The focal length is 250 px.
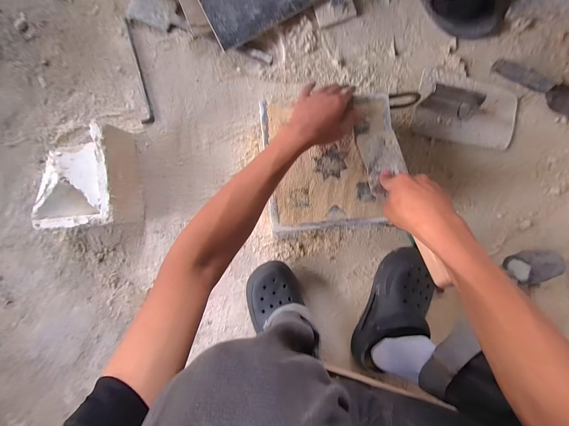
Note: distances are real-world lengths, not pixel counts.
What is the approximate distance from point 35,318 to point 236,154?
60.9cm

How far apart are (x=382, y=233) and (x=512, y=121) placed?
15.26 inches

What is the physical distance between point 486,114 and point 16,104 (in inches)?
42.33

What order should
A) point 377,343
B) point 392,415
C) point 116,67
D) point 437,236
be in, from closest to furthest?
1. point 437,236
2. point 392,415
3. point 377,343
4. point 116,67

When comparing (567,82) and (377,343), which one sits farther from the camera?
(567,82)

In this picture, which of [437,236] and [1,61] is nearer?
[437,236]

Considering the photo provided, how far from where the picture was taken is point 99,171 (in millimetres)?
479

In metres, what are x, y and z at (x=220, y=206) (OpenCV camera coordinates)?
(-0.077, -0.008, 0.307)

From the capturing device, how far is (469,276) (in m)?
0.266

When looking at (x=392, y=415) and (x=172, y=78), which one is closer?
(x=392, y=415)

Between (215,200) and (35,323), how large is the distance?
64.5 centimetres

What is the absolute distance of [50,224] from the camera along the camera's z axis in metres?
0.501

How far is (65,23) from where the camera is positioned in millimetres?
579

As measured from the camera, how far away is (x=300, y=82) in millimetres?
576

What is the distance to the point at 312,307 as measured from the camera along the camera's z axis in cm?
58.3

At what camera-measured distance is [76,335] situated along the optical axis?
58.7cm

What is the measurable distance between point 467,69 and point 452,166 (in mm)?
217

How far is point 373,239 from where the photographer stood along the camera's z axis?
588 millimetres

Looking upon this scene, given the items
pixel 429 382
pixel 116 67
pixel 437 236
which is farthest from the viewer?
pixel 116 67

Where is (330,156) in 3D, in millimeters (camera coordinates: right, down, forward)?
(81, -100, 453)

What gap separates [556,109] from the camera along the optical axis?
0.582m

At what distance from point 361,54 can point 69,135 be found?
0.697 m

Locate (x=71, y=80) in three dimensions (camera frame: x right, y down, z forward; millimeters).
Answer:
(-489, -305, 587)
